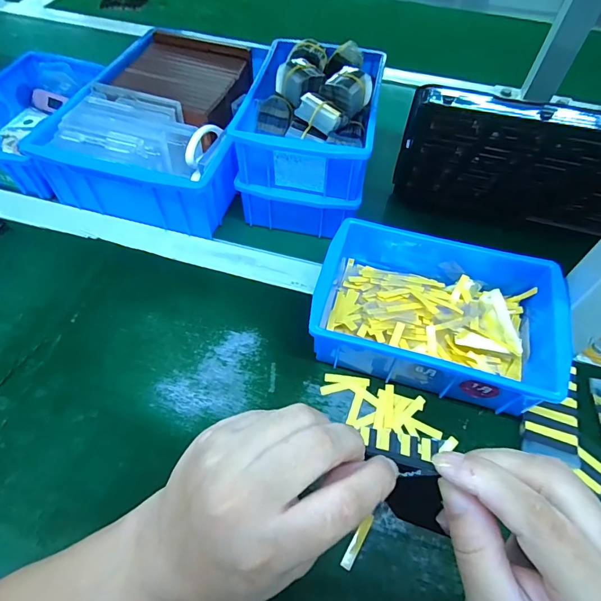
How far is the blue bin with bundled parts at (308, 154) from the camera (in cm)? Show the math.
Endpoints: (293, 40), (269, 187)
True size ~ 15.8 cm
Size in pixels = sqrt((293 - 269)**2 + (187 - 40)**2) = 149 px
Focal length ~ 410 px
Depth = focal length * true size / size in pixels = 410 * 15.8 / 149 = 43.5 cm
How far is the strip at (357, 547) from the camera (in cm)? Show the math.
Endpoints: (370, 515), (343, 569)
True size ~ 4.3 cm
Size in pixels = sqrt((370 - 343)**2 + (569 - 515)**2) = 60 px
Depth = focal length * true size / size in pixels = 410 * 4.3 / 60 = 29.4 cm
